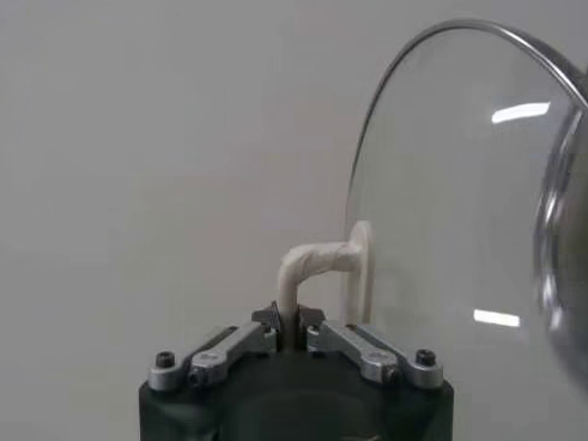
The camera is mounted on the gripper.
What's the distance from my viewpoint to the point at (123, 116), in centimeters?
56.8
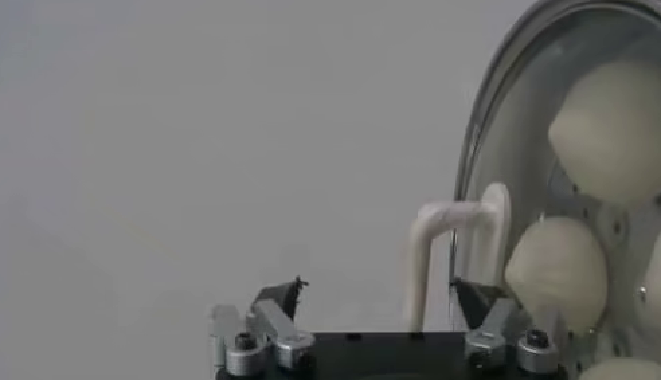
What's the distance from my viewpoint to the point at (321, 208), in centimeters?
53.3
